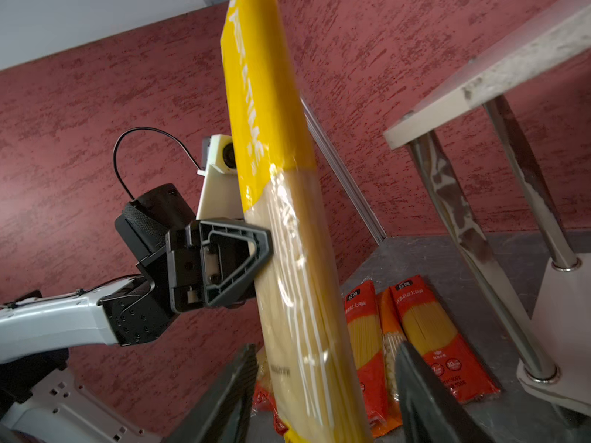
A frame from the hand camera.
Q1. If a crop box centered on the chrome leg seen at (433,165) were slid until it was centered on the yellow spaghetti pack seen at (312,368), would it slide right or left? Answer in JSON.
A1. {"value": "left"}

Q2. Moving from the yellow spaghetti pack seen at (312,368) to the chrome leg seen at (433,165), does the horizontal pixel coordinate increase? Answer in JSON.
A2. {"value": "yes"}

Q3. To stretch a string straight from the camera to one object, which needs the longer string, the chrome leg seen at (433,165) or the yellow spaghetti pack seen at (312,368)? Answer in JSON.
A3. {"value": "the chrome leg"}

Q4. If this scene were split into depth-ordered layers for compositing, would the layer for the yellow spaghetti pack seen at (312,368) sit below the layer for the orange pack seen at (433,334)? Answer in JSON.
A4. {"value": "no"}

